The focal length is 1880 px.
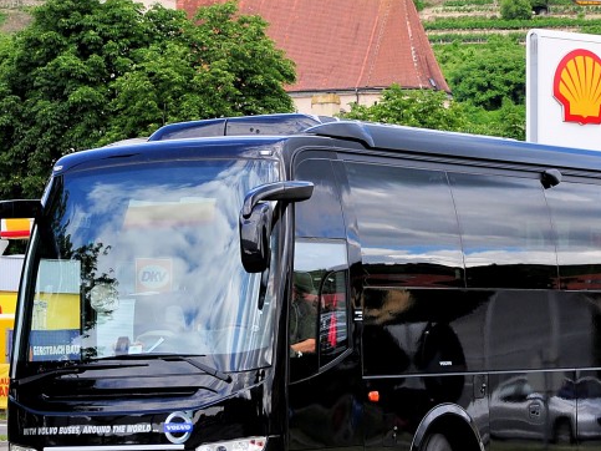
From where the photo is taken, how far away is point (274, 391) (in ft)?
44.0

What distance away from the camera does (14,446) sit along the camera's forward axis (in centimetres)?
1422

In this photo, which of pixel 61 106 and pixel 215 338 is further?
pixel 61 106

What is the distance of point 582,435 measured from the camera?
1649 centimetres

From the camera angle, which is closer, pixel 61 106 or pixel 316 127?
pixel 316 127

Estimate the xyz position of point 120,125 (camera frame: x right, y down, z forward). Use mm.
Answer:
(-6164, -3439, 65382)

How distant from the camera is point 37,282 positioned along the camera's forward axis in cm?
1429

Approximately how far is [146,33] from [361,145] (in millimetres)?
55382

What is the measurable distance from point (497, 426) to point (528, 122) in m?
15.4

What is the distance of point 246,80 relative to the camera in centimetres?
6995

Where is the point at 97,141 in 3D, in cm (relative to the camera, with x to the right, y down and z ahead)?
(-685, -285, 6466)

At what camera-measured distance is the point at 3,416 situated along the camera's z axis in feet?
150

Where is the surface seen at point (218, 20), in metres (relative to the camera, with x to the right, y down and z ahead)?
(-3.11, -7.79, 72.14)

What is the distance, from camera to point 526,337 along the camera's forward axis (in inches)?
626

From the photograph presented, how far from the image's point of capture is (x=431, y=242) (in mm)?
14984

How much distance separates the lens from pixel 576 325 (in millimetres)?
16559

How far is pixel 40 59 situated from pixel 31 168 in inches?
166

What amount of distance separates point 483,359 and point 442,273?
0.87 m

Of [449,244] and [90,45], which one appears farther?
[90,45]

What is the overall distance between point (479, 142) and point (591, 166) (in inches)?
72.1

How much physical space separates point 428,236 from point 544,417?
2.15m
